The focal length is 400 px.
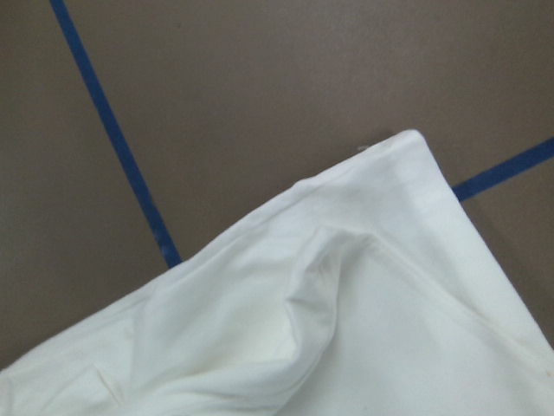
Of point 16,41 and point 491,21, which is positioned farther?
point 16,41

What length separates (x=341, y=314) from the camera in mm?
226

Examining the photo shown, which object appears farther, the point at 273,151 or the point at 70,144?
the point at 70,144

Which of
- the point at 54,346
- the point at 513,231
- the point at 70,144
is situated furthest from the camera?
the point at 70,144

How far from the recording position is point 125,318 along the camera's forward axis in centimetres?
24.7

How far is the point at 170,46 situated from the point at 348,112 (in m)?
0.129

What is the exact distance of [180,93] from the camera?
10.44 inches

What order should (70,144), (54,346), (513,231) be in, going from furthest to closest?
(70,144), (54,346), (513,231)

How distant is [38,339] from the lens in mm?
264

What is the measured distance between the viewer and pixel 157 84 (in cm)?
26.9

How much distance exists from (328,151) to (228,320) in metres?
0.116

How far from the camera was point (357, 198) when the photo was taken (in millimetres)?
231

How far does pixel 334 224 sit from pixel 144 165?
0.131 meters

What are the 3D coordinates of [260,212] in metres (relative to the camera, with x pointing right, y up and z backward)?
(-0.011, -0.004, -0.236)

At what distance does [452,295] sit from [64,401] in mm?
240

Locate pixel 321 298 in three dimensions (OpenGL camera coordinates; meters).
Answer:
(0.025, -0.052, -0.226)

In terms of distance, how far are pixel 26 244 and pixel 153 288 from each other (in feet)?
0.337

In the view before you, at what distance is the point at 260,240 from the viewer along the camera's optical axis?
9.25 inches

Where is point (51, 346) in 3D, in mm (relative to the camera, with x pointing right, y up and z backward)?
(-145, -90, -256)

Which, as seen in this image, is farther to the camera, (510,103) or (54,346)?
(54,346)

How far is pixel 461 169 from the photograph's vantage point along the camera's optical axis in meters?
0.228

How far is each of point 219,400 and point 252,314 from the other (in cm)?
5.1

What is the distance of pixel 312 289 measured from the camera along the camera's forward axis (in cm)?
22.6
